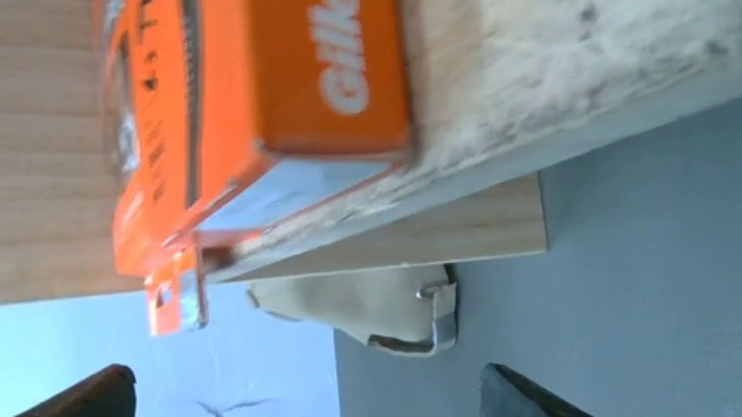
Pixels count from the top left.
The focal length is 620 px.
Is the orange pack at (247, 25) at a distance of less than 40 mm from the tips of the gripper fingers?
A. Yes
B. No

B

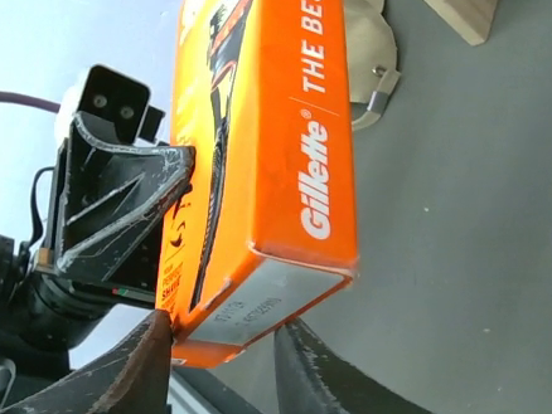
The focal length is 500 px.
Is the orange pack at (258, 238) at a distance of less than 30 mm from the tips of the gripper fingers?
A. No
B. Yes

A

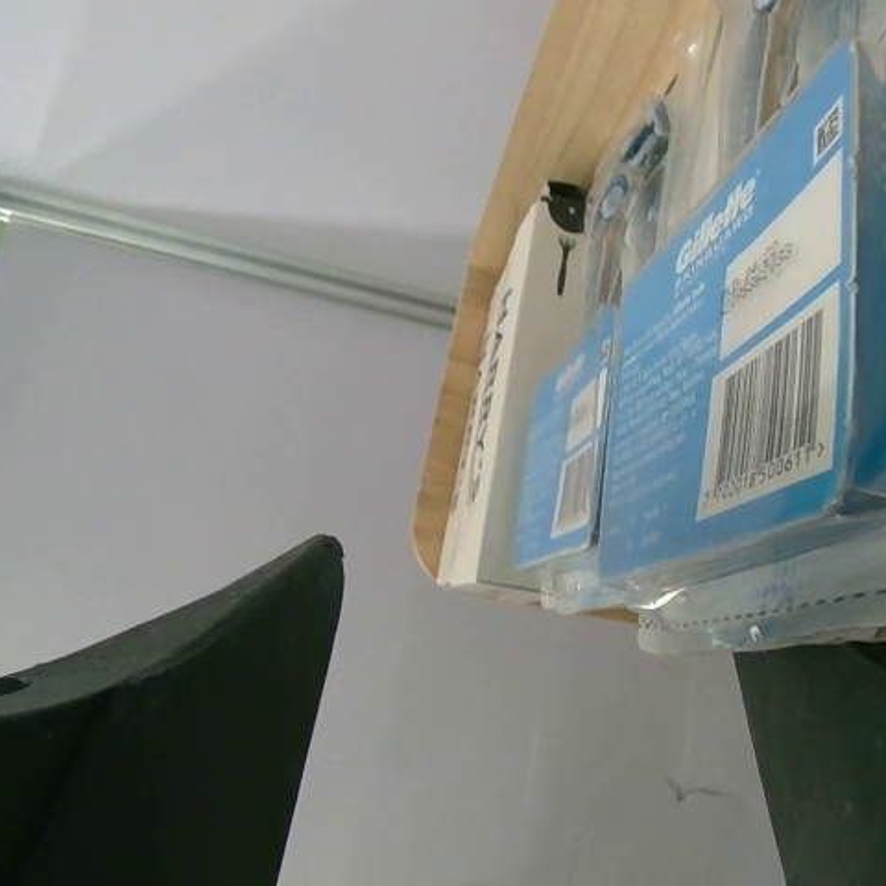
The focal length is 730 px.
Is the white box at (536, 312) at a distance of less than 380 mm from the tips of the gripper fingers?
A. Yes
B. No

A

